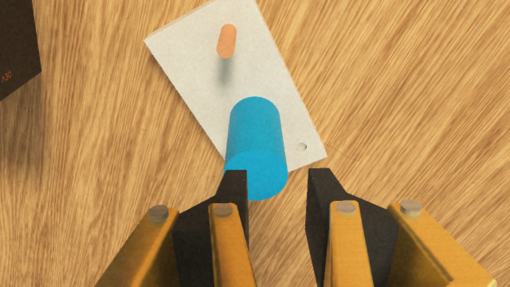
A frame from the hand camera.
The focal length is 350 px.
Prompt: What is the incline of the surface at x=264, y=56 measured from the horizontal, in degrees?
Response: 0

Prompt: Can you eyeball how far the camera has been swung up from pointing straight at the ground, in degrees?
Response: 33

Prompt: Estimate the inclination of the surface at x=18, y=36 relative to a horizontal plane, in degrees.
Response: 90

